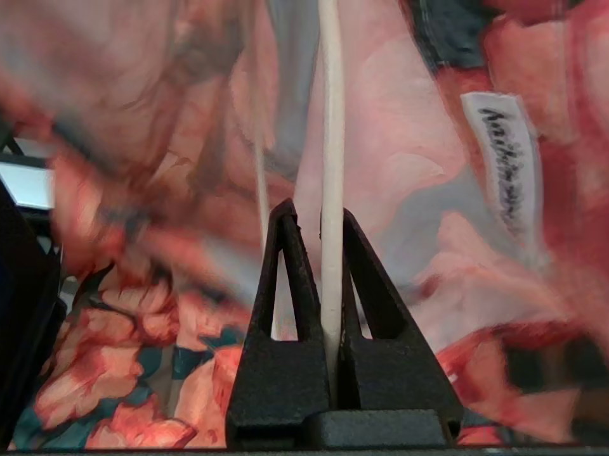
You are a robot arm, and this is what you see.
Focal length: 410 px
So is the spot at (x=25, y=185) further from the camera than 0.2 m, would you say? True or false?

true

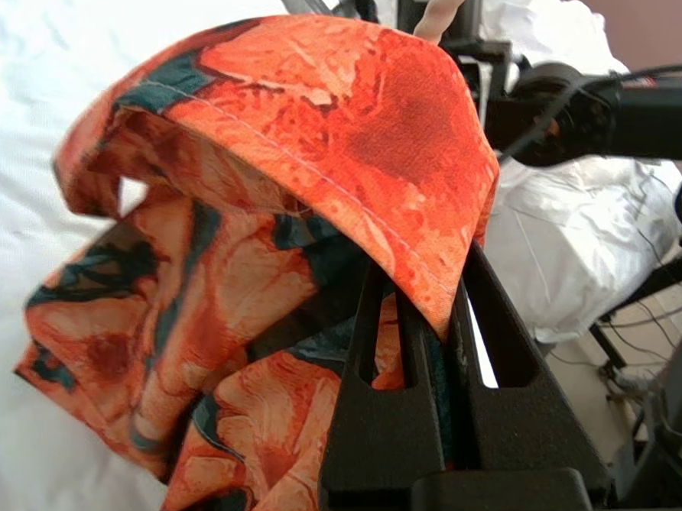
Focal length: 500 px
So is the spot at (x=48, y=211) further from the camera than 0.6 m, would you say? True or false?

false

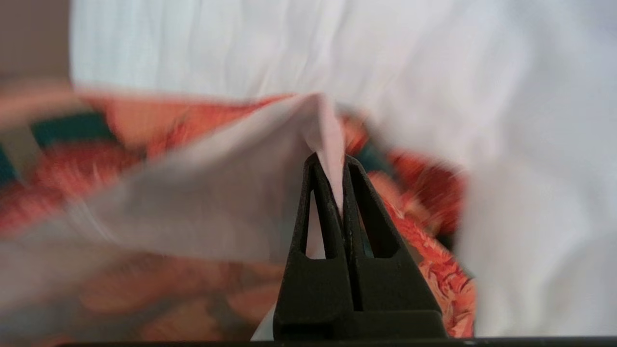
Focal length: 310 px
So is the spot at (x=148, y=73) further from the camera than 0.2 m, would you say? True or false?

true

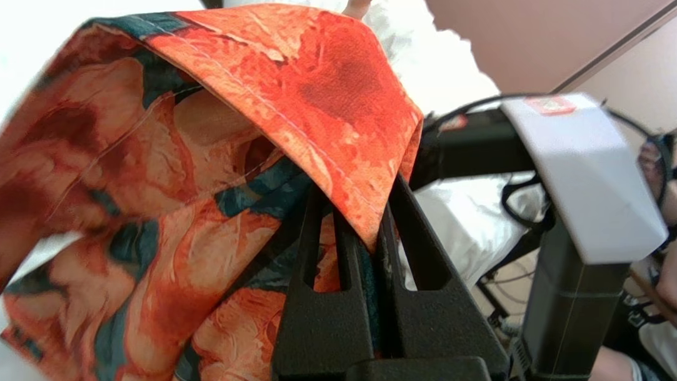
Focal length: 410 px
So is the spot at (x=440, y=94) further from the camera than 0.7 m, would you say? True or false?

true

